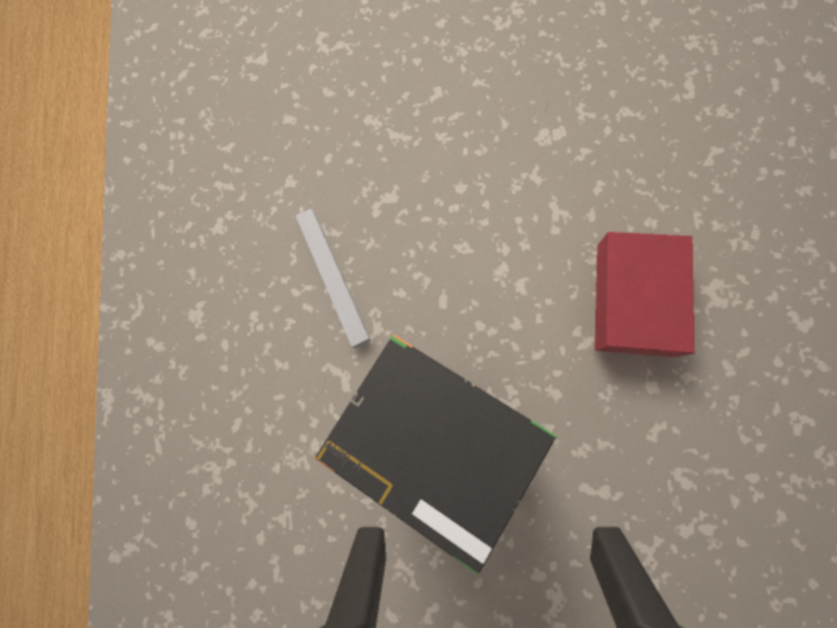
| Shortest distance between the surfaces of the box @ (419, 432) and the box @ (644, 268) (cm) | 7.9 cm |
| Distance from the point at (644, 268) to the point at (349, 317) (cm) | 22.6 cm |
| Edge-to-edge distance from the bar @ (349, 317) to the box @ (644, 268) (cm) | 17.7 cm |
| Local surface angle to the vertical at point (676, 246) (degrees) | 90° |
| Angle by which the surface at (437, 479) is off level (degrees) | 0° |
